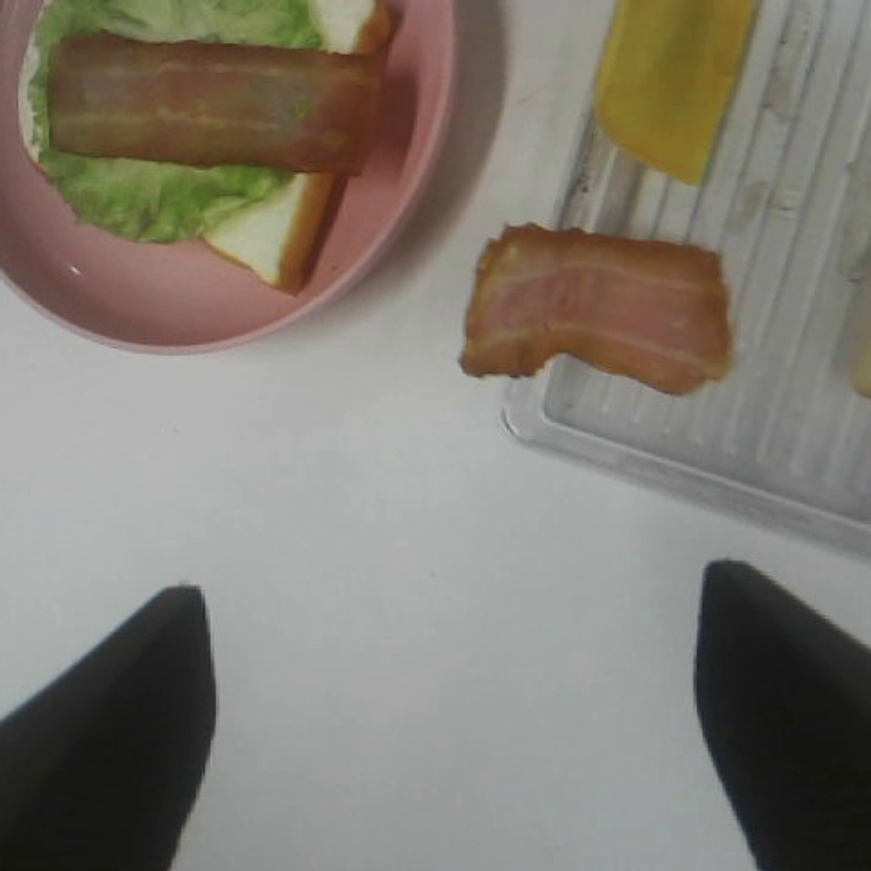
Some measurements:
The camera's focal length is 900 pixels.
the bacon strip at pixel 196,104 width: 42 mm
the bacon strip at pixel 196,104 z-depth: 318 mm
